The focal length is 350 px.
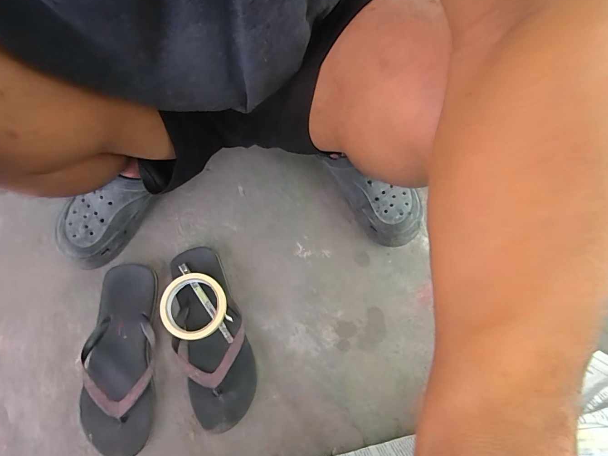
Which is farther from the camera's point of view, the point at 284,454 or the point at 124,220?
the point at 124,220

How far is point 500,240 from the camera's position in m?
0.155

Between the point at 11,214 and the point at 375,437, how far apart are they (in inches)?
27.95

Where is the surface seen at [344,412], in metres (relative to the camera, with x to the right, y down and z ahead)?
(0.060, 0.276, 0.517)

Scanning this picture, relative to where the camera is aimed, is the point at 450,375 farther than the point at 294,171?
No

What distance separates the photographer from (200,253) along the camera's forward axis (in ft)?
1.861

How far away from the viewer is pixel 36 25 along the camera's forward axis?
0.707ft

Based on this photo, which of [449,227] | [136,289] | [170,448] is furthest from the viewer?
[136,289]

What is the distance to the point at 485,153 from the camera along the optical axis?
0.166 metres

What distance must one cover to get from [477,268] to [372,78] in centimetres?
18.4

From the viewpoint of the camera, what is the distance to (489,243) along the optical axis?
15.8 cm

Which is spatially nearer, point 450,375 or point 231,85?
point 450,375

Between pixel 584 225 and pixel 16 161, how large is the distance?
350 mm

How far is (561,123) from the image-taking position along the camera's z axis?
0.489ft

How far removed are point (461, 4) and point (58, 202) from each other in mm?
673

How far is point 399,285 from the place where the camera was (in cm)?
59.5

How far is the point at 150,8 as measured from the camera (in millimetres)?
234

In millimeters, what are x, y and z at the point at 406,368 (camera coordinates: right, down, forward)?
(160, 221, 553)

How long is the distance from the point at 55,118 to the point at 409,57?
273 millimetres

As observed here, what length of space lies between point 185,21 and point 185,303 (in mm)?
414

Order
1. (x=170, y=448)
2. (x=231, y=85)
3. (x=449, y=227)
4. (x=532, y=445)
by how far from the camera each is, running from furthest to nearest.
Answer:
(x=170, y=448) → (x=231, y=85) → (x=449, y=227) → (x=532, y=445)

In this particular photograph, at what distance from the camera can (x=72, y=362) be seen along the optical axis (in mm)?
503

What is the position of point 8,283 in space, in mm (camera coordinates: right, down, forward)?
(-488, 92, 538)
